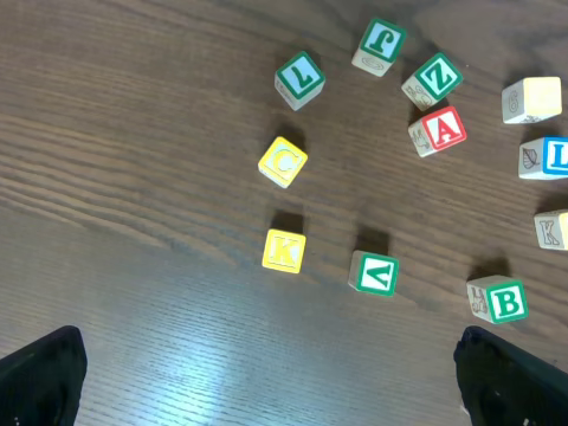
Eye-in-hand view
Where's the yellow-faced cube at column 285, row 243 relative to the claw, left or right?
right

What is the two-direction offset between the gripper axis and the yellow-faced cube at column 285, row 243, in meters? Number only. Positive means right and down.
(0.015, 0.082)

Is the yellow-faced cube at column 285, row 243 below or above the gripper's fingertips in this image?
above

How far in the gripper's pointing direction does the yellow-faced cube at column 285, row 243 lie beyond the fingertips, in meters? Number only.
0.191

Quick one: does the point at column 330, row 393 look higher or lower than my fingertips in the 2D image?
lower

